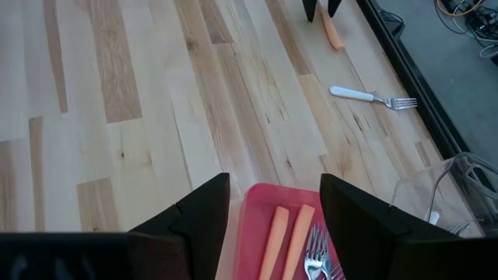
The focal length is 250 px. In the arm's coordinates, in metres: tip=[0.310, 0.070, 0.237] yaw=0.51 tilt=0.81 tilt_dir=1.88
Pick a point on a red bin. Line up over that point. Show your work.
Red bin: at (261, 201)
Spot straight below the gripper: (221, 231)
Offset right in the image ≈ 0.054 m
Offset up in the image ≈ 0.040 m
Image right, in the arm's axes = (cos(yaw), sin(yaw)) = (cos(0.51), sin(0.51)) = (0.873, 0.488)
Image up, in the arm's axes = (-sin(yaw), cos(yaw)) = (-0.488, 0.873)
Move = offset right · image right + offset up · image up = 0.054 · (0.873, 0.488) + 0.040 · (-0.488, 0.873) = (0.028, 0.061) m
Target = tip + move = (0.310, 0.070) + (0.028, 0.061) = (0.338, 0.131) m
Length of the move = √(0.028² + 0.061²) = 0.067 m
Lined up before the move (within 0.02 m)? 0.067 ≥ 0.02, so no
